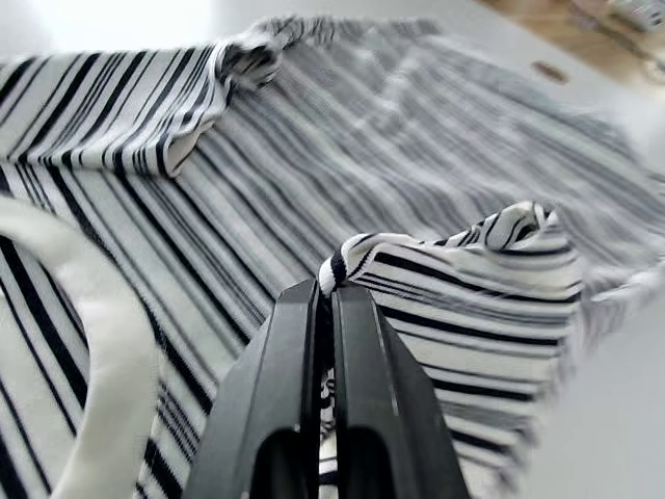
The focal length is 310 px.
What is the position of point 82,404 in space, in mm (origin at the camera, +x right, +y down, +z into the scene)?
(-93, 51, 117)

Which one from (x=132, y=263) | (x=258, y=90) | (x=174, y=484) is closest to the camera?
(x=174, y=484)

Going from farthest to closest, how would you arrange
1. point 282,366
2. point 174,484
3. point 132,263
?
1. point 132,263
2. point 174,484
3. point 282,366

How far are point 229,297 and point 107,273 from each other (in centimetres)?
5.4

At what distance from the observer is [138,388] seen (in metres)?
0.123

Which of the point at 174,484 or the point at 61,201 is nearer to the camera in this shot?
the point at 174,484

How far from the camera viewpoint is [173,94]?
0.210 metres

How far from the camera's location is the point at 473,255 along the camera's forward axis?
0.401 ft

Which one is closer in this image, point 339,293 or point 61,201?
point 339,293

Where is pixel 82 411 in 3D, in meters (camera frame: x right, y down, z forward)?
(-0.092, 0.053, 0.116)

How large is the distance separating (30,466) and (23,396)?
0.96 inches

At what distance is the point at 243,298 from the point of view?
14.8 centimetres

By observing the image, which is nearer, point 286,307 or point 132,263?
point 286,307

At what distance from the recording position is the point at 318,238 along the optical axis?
0.169 meters

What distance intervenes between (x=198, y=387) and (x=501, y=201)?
213 millimetres

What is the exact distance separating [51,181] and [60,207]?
25 mm

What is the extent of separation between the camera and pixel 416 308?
122 mm

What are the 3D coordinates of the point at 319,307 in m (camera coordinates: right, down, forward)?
(-0.003, 0.010, 0.081)

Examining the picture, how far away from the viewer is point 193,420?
0.121 metres

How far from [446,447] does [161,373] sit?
0.115 m

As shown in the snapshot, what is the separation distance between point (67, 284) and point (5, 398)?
47 mm

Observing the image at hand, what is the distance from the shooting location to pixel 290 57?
263 mm

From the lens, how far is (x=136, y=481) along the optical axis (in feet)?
0.356
